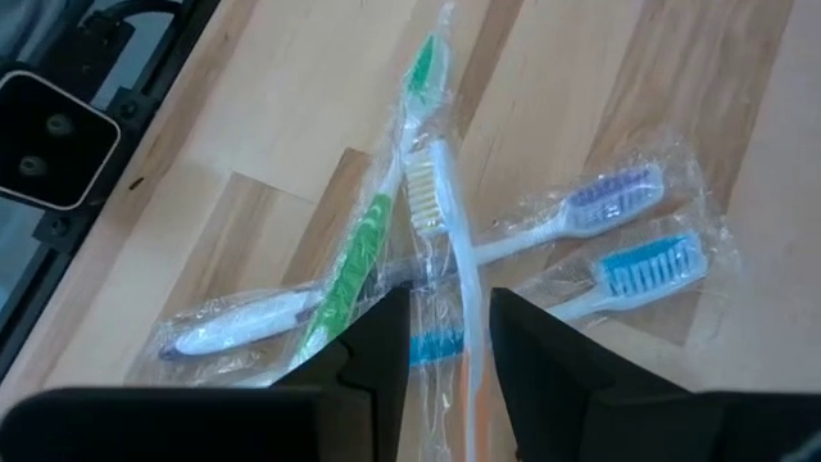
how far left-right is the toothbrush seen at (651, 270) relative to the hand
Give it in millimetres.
Right by 59 mm.

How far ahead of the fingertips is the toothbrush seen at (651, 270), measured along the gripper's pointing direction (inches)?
Approximately 0.5 in.

